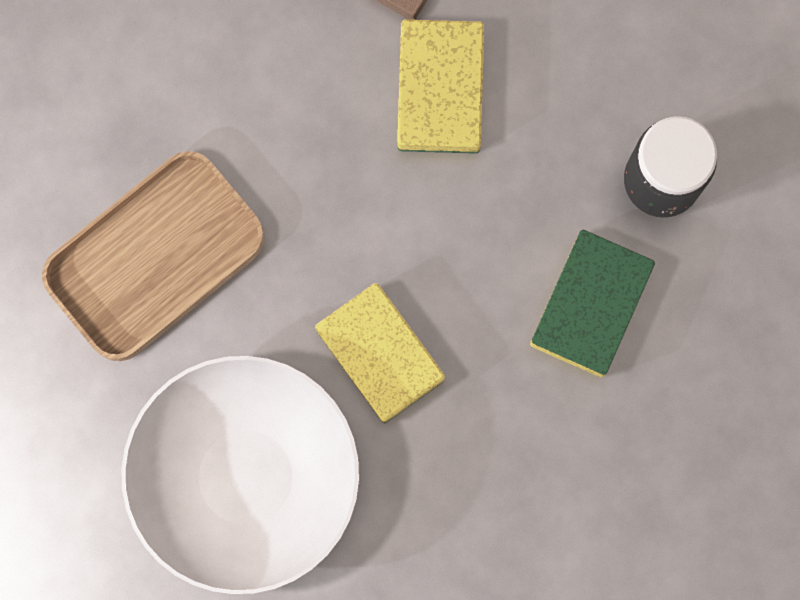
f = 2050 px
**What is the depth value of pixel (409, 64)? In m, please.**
1.67

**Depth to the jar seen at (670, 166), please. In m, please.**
1.58

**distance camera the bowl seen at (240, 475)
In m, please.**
1.65

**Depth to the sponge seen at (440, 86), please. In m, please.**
1.67

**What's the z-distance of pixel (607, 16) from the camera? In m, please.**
1.71

